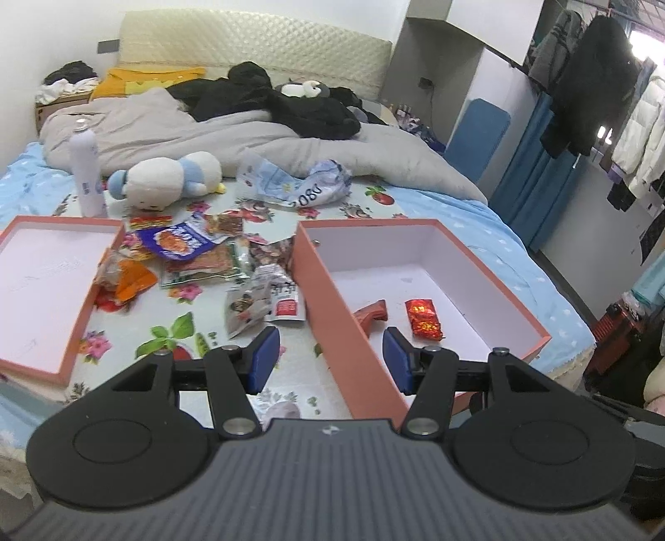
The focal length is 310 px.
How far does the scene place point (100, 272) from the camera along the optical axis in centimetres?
38.8

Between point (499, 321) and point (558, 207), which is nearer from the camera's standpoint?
point (499, 321)

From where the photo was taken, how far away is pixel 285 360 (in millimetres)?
422

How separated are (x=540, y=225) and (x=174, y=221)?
2485mm

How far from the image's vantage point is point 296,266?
51.1 cm

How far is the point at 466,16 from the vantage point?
1318 mm

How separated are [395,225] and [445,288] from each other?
17.3cm

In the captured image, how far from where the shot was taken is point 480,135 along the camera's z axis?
1.699m

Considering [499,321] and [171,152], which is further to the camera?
[171,152]

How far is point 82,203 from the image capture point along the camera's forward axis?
1.526ft

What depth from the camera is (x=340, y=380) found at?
1.314 ft

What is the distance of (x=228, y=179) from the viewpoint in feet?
2.550

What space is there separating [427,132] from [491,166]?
661 mm

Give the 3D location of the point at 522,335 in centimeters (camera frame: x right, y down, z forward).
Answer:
(32.3, 12.6, 44.9)

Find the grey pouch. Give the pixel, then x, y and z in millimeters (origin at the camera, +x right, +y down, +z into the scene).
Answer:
(245, 310), at (-125, 70, 432)

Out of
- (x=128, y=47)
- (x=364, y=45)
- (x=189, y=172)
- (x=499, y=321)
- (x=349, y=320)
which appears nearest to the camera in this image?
(x=349, y=320)

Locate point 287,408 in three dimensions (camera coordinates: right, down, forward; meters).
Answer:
(-0.057, 0.188, 0.364)

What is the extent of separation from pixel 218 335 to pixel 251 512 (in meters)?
0.424
